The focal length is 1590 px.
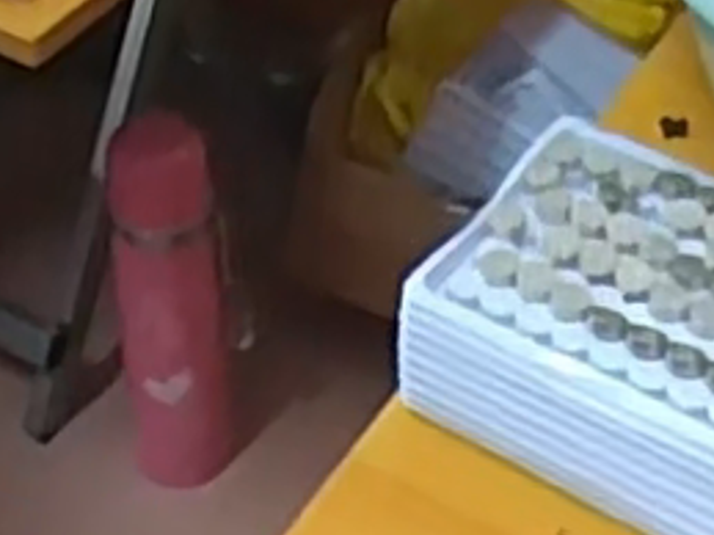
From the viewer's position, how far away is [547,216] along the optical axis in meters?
0.478

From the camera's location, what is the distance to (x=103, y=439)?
1054 mm

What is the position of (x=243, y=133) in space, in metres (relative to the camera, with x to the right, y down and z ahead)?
(-0.080, -0.095, 1.130)

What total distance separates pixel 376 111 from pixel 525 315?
0.629 meters

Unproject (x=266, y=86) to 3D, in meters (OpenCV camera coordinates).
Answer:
(-0.065, -0.129, 1.136)

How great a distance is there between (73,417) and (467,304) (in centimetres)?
63.4

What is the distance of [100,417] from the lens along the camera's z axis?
3.460ft

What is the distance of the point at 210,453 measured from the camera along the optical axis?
3.320 feet

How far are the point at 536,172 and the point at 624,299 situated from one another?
52 millimetres

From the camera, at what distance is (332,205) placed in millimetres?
1065

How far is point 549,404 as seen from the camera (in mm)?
456

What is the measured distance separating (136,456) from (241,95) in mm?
266

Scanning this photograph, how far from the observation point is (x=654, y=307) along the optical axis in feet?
1.496

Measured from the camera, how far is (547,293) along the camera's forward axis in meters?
0.460

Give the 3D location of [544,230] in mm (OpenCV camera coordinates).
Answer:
(53, -11, 474)

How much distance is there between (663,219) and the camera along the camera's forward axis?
477 millimetres
